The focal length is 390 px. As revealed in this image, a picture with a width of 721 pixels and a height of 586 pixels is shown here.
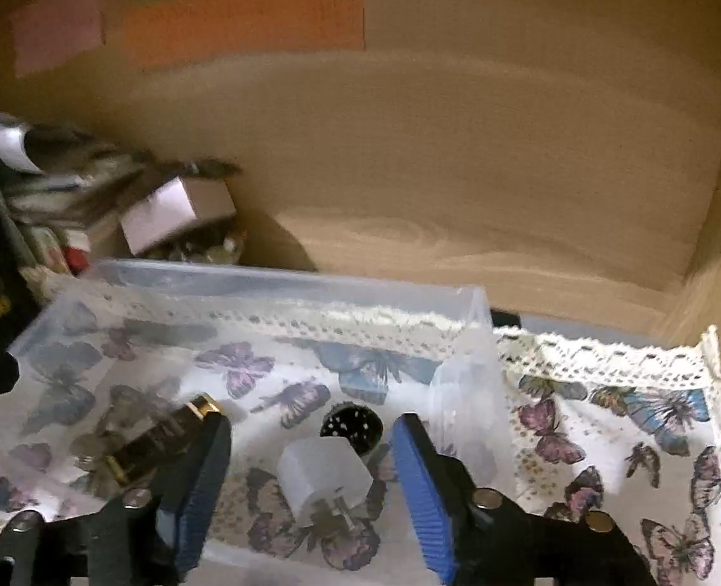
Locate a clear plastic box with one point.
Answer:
(473, 339)

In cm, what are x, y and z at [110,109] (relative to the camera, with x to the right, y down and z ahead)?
(-23.2, -18.5, 29.3)

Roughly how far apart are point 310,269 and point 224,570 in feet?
0.880

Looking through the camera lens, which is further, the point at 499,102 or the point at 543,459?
the point at 499,102

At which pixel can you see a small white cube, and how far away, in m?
(323,473), 0.159 m

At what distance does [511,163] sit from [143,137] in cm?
32.1

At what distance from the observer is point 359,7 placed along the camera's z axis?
23.1 cm

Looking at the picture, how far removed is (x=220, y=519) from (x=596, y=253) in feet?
1.129

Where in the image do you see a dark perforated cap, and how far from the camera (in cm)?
[352, 425], 19.0 cm

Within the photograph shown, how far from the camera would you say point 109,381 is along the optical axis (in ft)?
0.773

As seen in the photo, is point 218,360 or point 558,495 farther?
point 218,360

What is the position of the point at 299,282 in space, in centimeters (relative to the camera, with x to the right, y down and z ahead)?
(-3.5, -0.6, 22.4)

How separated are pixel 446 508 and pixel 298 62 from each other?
0.297 m

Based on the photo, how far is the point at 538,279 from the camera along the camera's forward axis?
0.327 metres

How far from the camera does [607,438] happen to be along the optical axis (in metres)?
0.215

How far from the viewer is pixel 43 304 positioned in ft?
0.908

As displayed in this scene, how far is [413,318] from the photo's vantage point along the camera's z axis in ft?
0.945

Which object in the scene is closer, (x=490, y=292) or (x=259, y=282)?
(x=259, y=282)

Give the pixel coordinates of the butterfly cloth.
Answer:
(639,454)

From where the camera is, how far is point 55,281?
262mm

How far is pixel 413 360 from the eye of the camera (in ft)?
0.882
